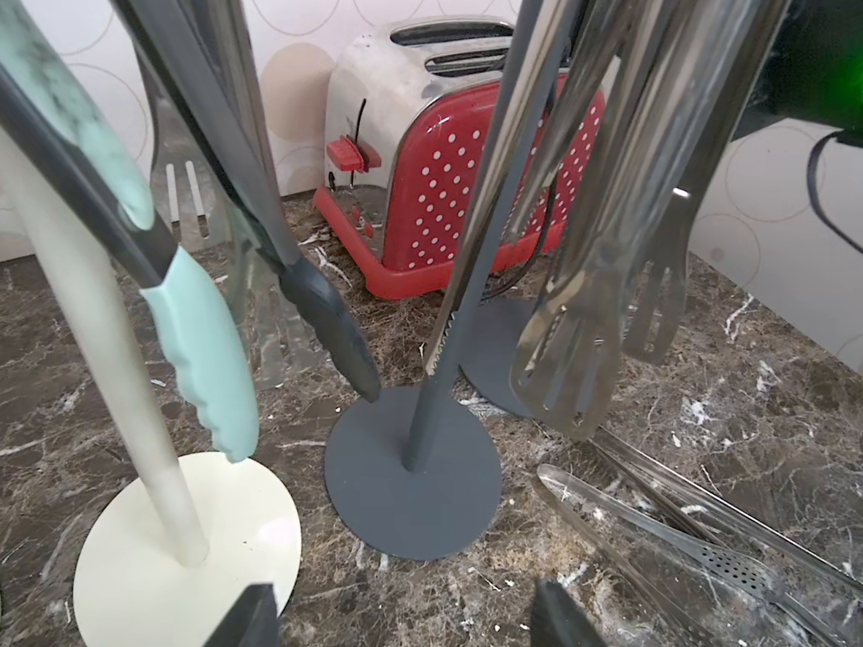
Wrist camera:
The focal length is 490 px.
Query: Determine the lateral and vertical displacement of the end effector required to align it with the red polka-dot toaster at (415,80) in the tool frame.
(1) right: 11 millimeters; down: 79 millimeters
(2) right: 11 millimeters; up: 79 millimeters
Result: 2
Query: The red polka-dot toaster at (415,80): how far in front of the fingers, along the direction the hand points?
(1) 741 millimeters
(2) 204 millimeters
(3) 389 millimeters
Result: 3
